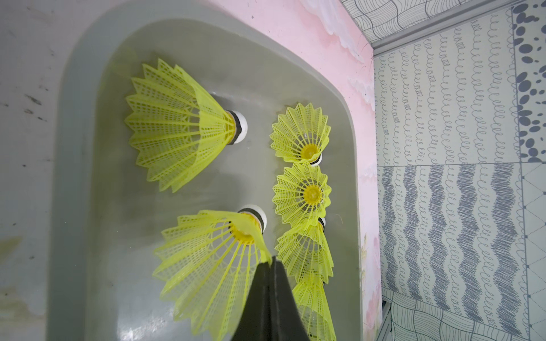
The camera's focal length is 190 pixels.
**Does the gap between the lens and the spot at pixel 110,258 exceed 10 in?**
no

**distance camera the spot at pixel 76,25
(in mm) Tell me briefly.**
The range from the camera to the spot at pixel 76,25 is 106 mm.

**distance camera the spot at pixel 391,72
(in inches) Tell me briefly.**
The spot at pixel 391,72 is at a depth of 22.5 in.

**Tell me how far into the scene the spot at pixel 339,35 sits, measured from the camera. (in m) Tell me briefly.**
The estimated depth of the spot at pixel 339,35 from the camera is 0.370 m.

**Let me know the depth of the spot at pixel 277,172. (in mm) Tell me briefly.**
Along the camera's viewing axis, the spot at pixel 277,172 is 219 mm out.

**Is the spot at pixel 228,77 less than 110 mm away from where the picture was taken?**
no

